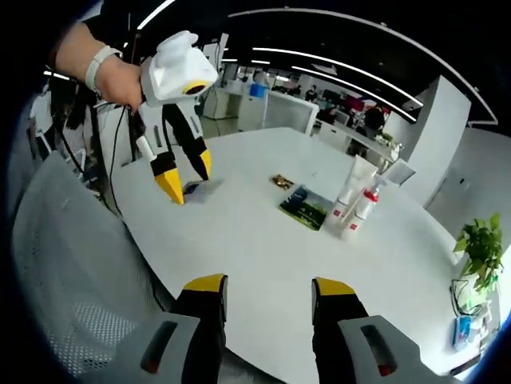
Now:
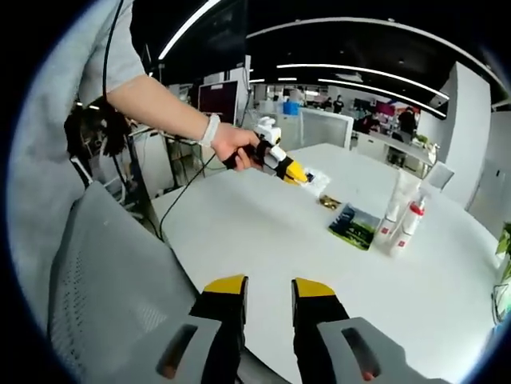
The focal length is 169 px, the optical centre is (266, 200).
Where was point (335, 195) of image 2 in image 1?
[289, 176]
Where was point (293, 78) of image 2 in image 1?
[266, 61]
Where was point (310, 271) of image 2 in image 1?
[259, 246]
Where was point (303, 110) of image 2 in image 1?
[269, 93]
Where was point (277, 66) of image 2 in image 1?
[253, 48]
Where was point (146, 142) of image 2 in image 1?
[108, 115]
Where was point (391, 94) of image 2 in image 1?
[364, 91]
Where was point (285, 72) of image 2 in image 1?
[260, 55]
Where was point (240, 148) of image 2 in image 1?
moved
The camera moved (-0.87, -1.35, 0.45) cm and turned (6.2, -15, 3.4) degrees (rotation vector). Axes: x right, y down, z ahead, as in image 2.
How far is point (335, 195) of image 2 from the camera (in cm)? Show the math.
In image 1: (289, 176)
Lens distortion: small
With the camera's turn undone = (289, 176) rotated by (-6.2, 15, -3.4) degrees = (335, 191)
Parallax in y = 191 - 195 = -4 px, too small to triangulate
Depth by eye ~ 52.2 cm
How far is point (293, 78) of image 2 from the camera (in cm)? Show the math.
In image 1: (266, 61)
Lens distortion: too large to triangulate
Depth by eye ~ 431.4 cm
